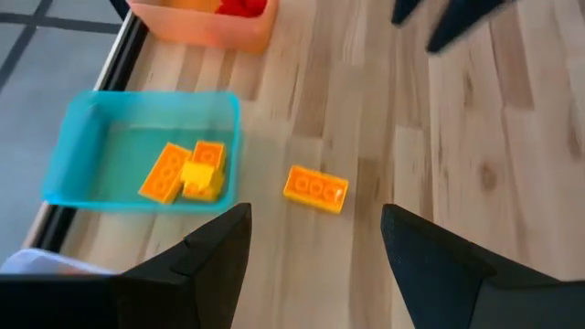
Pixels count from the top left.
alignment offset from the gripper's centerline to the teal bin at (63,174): Left by 248 mm / down by 54 mm.
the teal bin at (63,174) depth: 301 mm.
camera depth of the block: 325 mm.
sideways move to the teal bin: Left by 248 mm.
